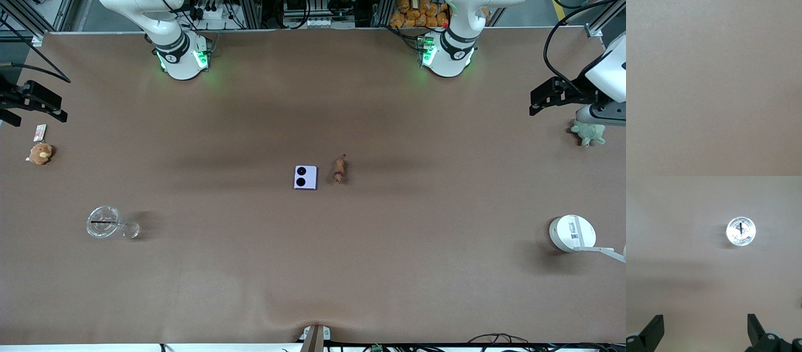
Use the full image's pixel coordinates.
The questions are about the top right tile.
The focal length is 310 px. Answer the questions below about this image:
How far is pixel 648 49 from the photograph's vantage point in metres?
0.63

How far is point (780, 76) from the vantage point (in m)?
0.60

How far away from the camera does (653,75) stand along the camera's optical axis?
0.64 meters

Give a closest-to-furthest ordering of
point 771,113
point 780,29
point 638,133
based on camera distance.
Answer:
point 780,29 < point 771,113 < point 638,133

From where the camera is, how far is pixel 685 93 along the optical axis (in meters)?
0.64

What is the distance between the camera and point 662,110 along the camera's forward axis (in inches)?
25.78

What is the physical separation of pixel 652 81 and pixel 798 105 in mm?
294

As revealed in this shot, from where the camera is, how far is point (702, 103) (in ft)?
2.09

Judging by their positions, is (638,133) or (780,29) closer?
(780,29)

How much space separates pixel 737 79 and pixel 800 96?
12.9 centimetres

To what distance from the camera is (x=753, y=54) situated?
597 millimetres

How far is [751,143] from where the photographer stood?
0.64m

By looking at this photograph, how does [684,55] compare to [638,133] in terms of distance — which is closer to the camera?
[684,55]

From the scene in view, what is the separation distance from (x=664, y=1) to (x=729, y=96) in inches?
8.66

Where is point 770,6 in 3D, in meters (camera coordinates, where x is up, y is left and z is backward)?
(0.153, -0.106, -0.571)

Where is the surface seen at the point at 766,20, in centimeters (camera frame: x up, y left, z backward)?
(12.7, -9.8, -57.8)

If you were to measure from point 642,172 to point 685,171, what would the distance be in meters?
0.09

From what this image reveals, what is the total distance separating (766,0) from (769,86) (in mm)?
164

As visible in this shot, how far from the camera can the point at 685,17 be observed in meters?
0.60

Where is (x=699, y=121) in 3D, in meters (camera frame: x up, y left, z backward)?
(-0.069, 0.028, -0.648)

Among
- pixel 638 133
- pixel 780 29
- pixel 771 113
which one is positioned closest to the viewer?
pixel 780 29

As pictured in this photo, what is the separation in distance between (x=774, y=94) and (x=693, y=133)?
0.610 ft

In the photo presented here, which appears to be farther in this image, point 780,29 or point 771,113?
point 771,113
